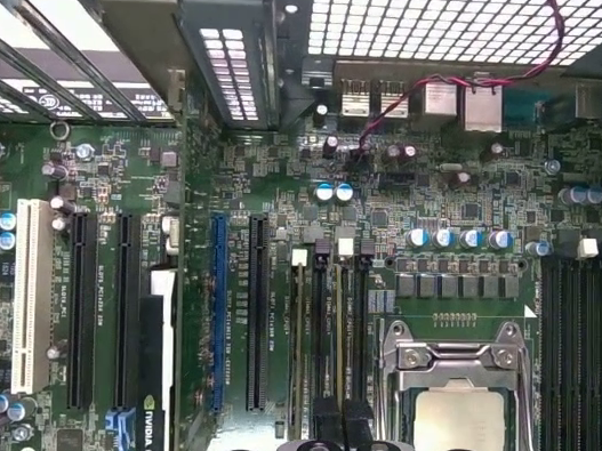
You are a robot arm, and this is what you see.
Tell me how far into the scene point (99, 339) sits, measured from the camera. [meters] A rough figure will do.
0.21 m
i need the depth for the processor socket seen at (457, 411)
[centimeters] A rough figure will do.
21 cm
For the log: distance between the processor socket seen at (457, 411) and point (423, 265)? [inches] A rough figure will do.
3 in
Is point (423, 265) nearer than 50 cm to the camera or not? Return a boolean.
true
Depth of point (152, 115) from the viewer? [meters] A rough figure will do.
0.21 m
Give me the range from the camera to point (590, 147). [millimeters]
227 mm
